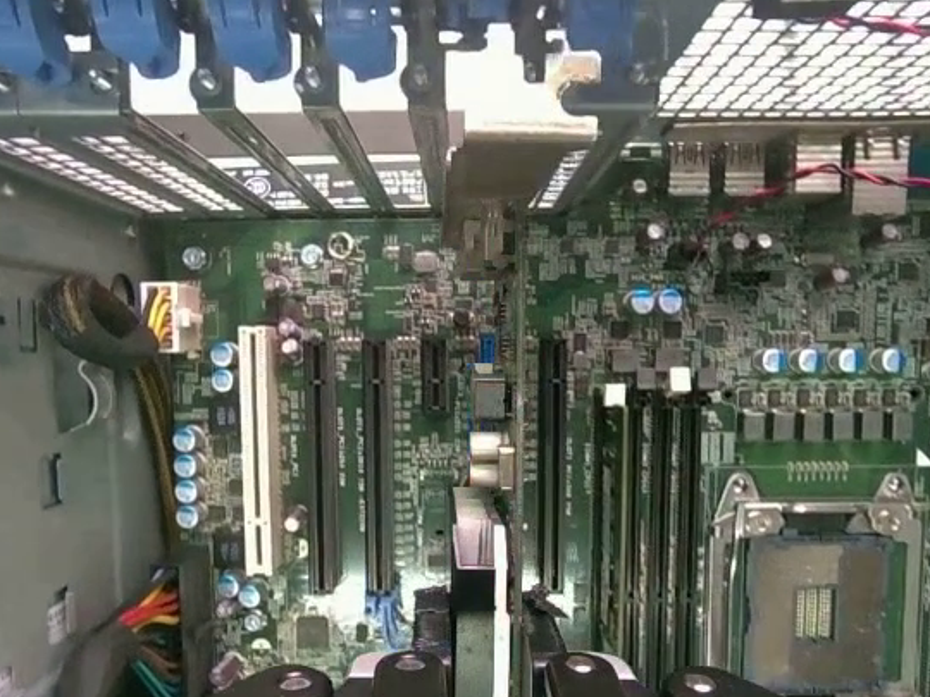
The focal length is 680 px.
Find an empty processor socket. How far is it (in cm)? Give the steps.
Position in the image: (815, 599)
Endpoints: (821, 693), (825, 533)
Size in pixels = √((825 - 821)² + (693 - 533)²) = 160 px
True size ≈ 6.0 cm
Depth = focal length · true size / size in pixels = 680 · 6.0 / 160 = 25.5 cm
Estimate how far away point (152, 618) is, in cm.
21.4
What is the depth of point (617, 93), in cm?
12.8
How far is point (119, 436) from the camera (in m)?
0.223
